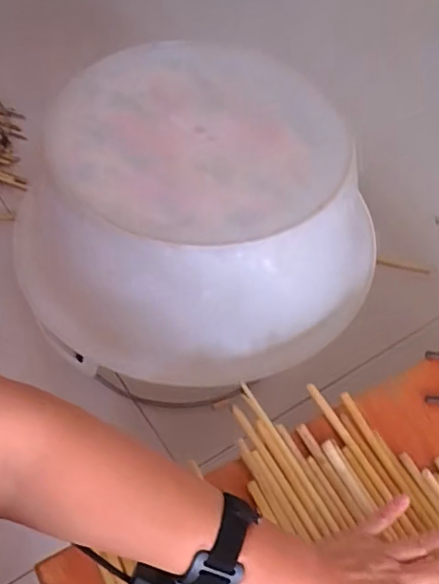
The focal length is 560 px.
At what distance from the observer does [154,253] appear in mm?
551

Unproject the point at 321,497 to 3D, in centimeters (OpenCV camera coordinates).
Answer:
(9.0, 18.3, 47.5)

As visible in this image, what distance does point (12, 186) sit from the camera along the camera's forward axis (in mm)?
1066

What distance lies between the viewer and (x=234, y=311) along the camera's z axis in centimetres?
60.5

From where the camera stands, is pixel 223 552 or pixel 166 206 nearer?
pixel 223 552

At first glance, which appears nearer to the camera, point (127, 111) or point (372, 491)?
point (372, 491)

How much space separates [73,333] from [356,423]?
0.34 m

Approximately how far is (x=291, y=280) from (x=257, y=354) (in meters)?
0.10

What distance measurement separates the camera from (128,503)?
1.065ft

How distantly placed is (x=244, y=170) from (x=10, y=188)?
599 mm

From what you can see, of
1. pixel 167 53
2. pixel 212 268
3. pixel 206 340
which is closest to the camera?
pixel 212 268

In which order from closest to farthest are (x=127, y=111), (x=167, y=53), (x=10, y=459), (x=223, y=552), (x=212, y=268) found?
(x=10, y=459) → (x=223, y=552) → (x=212, y=268) → (x=127, y=111) → (x=167, y=53)

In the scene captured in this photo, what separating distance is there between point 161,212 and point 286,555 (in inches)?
14.42

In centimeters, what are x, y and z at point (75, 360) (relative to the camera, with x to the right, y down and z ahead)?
(-17.6, 8.5, 67.0)

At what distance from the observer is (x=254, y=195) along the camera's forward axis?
0.61 meters

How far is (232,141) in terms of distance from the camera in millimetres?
677

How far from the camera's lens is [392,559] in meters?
0.42

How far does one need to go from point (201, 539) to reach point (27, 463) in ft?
0.41

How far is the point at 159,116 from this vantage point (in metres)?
0.69

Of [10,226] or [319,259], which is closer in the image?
[319,259]

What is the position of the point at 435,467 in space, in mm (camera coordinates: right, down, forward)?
(201, 164, 506)

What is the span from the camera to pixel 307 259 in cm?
61.2

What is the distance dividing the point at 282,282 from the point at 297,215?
0.07 m
